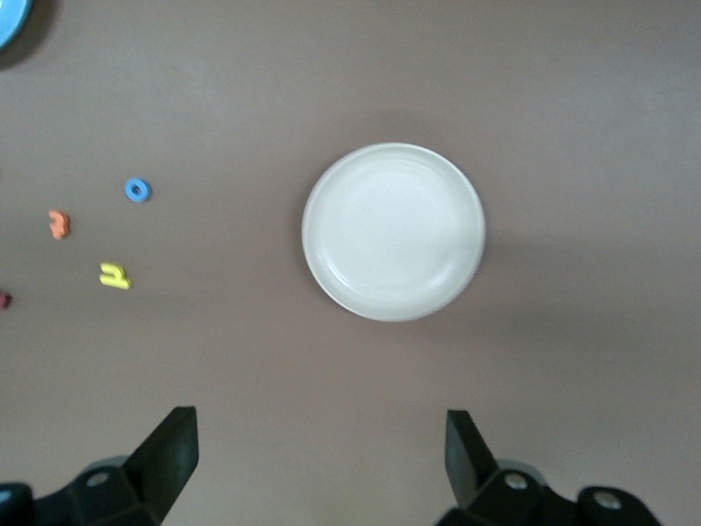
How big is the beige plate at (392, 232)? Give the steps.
Physical span: about 20.3 cm
Edge pixels: (301, 232), (485, 232)
Apparent span = 485 - 301 = 184 px
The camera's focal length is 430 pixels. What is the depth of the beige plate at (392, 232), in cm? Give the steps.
Distance from the camera = focal length * physical span / apparent span = 430 * 20.3 / 184 = 47.4 cm
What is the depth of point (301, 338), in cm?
52.7
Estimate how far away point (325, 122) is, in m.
0.462
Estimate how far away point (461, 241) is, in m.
0.480
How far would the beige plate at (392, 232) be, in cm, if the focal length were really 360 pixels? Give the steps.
Distance from the camera = focal length * physical span / apparent span = 360 * 20.3 / 184 = 39.7 cm
